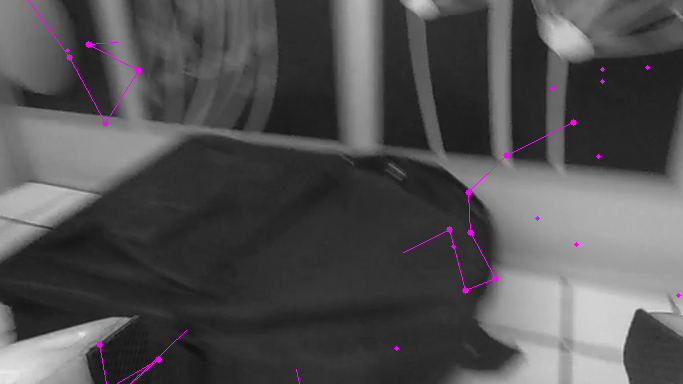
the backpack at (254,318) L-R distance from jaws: left: 3 in
